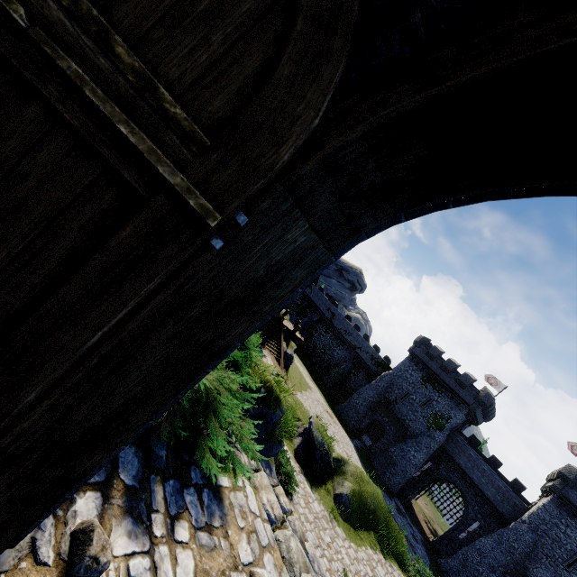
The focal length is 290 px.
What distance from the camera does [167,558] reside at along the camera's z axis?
81.0 inches

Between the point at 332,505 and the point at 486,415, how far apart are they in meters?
36.4

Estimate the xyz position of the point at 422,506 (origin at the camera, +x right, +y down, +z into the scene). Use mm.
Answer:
(24102, 39197, 51938)

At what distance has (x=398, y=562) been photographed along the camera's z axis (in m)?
15.6

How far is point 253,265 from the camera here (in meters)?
0.91

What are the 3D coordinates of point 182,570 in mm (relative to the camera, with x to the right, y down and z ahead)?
(-776, 2064, 2113)

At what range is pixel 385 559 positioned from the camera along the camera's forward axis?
1384 centimetres

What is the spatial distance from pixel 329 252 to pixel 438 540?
47.5 meters

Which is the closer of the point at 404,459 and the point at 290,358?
the point at 290,358

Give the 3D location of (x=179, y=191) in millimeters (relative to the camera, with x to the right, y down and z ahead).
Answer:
(-241, -215, 640)

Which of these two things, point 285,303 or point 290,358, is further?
point 290,358

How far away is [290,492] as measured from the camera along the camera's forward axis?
39.1 ft

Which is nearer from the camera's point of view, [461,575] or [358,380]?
[461,575]

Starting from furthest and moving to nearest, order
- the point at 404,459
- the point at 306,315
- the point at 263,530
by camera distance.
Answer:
1. the point at 306,315
2. the point at 404,459
3. the point at 263,530

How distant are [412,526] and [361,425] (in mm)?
11966

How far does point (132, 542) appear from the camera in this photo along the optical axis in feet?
6.14

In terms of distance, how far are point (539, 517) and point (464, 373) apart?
14.8 metres

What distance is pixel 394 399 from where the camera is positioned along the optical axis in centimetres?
4106

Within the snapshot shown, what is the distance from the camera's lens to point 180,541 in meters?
2.26

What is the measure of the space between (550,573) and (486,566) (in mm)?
5182

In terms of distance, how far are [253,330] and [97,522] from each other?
155 cm

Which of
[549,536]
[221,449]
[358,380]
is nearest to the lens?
[221,449]

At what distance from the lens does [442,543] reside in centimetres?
3369
